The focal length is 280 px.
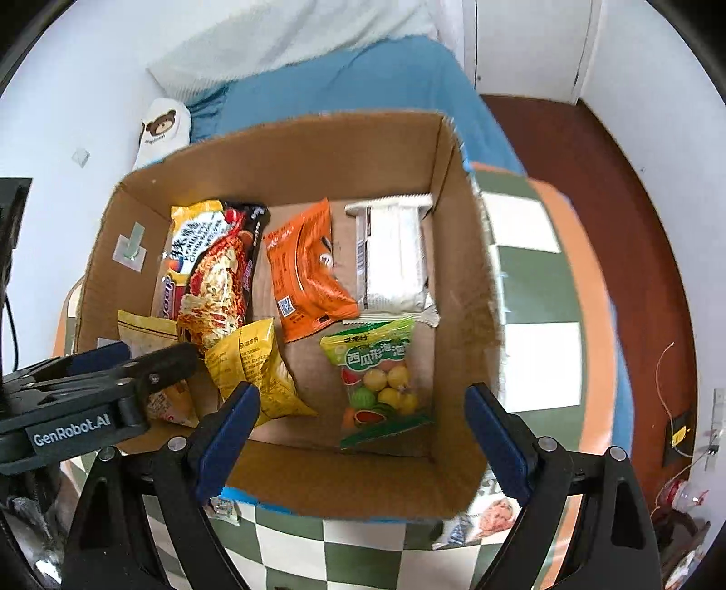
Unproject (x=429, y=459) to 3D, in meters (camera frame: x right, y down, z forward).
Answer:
(0.054, 0.120, 0.196)

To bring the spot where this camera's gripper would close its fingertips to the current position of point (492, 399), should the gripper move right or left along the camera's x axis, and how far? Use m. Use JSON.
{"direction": "right", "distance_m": 0.046}

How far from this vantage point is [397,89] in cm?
76.3

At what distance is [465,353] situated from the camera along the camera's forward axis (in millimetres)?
160

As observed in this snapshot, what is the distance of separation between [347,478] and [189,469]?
12.4 cm

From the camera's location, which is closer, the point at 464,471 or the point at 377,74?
the point at 464,471

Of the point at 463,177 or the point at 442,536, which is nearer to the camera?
the point at 463,177

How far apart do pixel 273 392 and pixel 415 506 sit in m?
0.137

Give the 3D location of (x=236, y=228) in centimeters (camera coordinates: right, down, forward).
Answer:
(-11.9, -7.5, 23.7)

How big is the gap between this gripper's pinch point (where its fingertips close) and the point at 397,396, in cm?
7.3

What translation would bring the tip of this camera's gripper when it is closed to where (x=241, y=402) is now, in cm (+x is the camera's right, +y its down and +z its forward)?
(-4.5, -0.2, -3.8)

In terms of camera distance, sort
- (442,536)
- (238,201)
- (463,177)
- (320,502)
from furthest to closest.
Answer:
(238,201), (442,536), (463,177), (320,502)

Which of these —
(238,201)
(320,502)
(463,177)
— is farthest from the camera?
(238,201)

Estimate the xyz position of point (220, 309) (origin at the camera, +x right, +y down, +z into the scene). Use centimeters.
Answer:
(-12.3, 0.1, 22.1)

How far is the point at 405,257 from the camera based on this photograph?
0.213 metres

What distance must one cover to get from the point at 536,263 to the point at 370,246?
6.25 inches

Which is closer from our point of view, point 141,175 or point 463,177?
point 463,177

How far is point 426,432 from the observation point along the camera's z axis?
210mm

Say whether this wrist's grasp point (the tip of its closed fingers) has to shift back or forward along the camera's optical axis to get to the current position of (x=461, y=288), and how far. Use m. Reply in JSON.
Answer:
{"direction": "forward", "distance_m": 0.042}

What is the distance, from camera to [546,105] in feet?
3.924

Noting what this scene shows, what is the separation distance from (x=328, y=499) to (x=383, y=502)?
0.029 meters

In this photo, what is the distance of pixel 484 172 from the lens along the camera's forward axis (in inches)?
11.19

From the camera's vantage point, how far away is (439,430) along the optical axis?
0.188 meters

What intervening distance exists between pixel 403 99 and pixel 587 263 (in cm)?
84.3

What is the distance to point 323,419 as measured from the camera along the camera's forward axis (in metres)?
0.223

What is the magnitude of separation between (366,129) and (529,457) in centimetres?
21.4

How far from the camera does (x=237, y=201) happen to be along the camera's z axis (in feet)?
0.837
